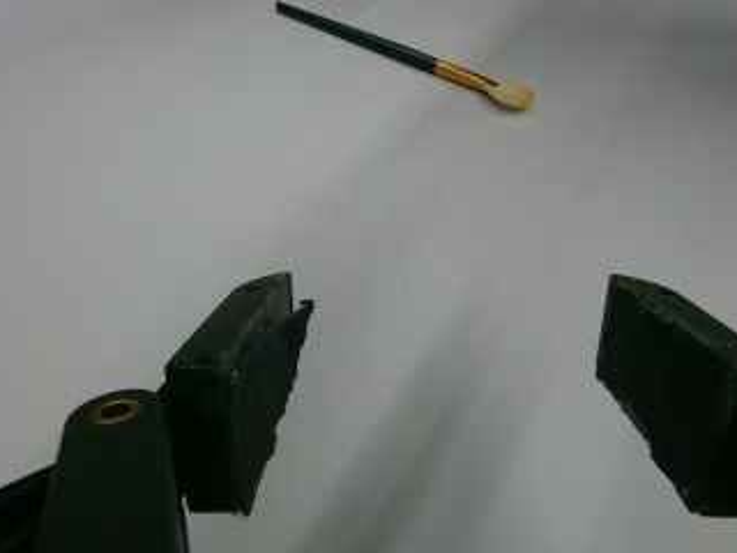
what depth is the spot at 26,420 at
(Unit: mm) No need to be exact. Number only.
171
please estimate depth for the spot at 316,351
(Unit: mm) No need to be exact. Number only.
185
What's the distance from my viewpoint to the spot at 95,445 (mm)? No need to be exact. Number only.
63
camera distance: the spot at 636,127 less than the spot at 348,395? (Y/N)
N
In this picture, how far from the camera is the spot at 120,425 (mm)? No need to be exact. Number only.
67
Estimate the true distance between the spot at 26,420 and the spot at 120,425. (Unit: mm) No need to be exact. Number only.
134
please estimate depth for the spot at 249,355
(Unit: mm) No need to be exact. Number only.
77
